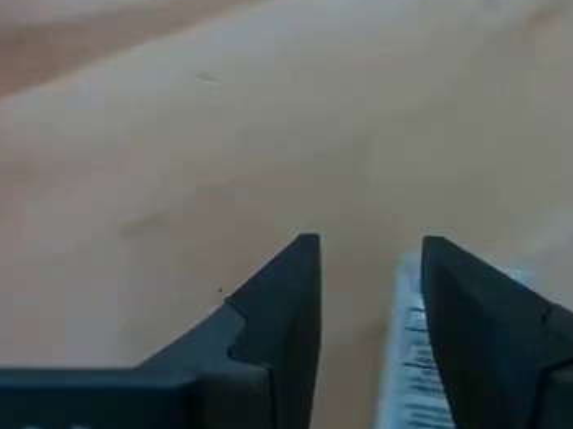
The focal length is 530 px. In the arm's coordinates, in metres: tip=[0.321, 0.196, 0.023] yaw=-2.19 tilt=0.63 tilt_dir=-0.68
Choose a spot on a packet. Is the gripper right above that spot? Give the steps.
Packet: pixel (412, 362)
Spot straight below the gripper: (370, 272)
Offset right in the picture ≈ 0.009 m
Offset up in the picture ≈ -0.021 m
Picture right, in the arm's axes = (cos(yaw), sin(yaw)) = (cos(-2.19), sin(-2.19)) = (-0.580, -0.814)
Picture up, in the arm's axes = (-sin(yaw), cos(yaw)) = (0.814, -0.580)
Move = offset right × picture right + offset up × picture up = 0.009 × (-0.580, -0.814) + (-0.021) × (0.814, -0.580) = (-0.022, 0.005) m
New position = tip + move = (0.321, 0.196) + (-0.022, 0.005) = (0.299, 0.201) m
Length of the move = √((-0.022)² + 0.005²) = 0.023 m
Lined up (within 0.02 m)? 0.023 ≥ 0.02, so no
